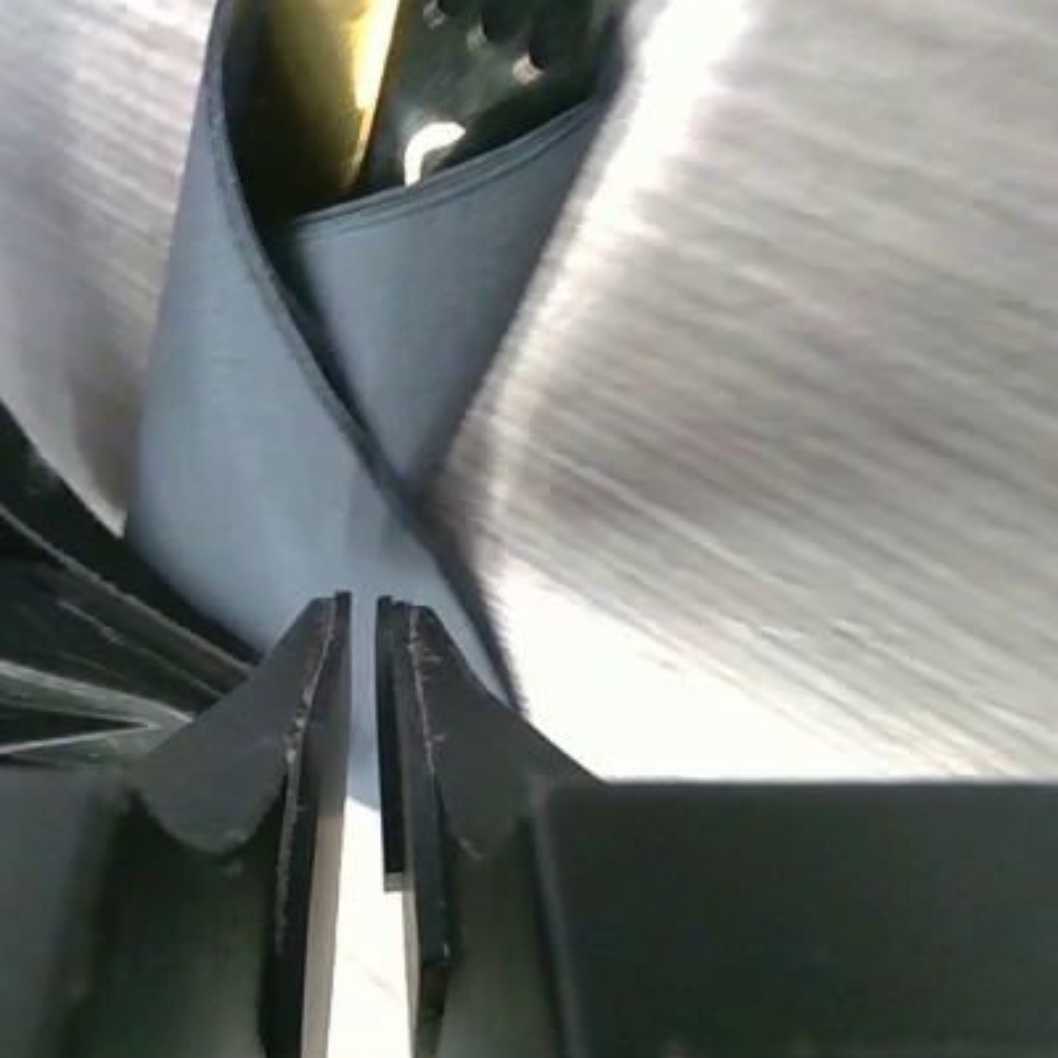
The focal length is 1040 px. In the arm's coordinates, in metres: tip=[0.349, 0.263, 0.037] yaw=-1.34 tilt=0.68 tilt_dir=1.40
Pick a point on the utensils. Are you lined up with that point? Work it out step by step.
Utensils: pixel (337, 11)
Spot straight below the gripper: (434, 563)
Error right in the image ≈ -0.014 m
Error up in the image ≈ 0.077 m
Image right, in the arm's axes = (cos(yaw), sin(yaw)) = (cos(-1.34), sin(-1.34)) = (0.229, -0.973)
Image up, in the arm's axes = (-sin(yaw), cos(yaw)) = (0.973, 0.229)
Move = error right × image right + error up × image up = -0.014 × (0.229, -0.973) + 0.077 × (0.973, 0.229) = (0.072, 0.031) m
Target = tip + move = (0.349, 0.263) + (0.072, 0.031) = (0.421, 0.294) m
Length of the move = √(0.072² + 0.031²) = 0.078 m
Lined up (within 0.02 m)? 0.078 ≥ 0.02, so no
